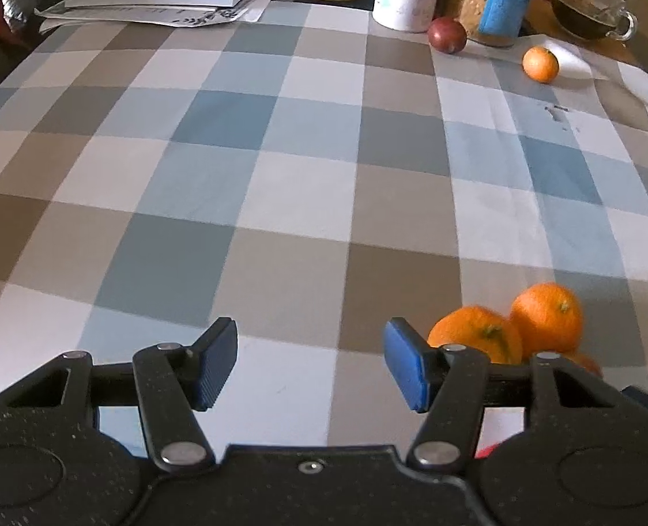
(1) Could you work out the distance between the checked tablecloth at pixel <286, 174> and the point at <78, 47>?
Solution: 29.3 centimeters
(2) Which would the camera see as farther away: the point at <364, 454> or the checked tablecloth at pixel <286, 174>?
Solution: The checked tablecloth at pixel <286, 174>
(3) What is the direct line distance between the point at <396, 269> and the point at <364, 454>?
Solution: 17.5 centimeters
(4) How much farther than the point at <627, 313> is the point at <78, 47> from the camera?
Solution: 12.4 centimeters
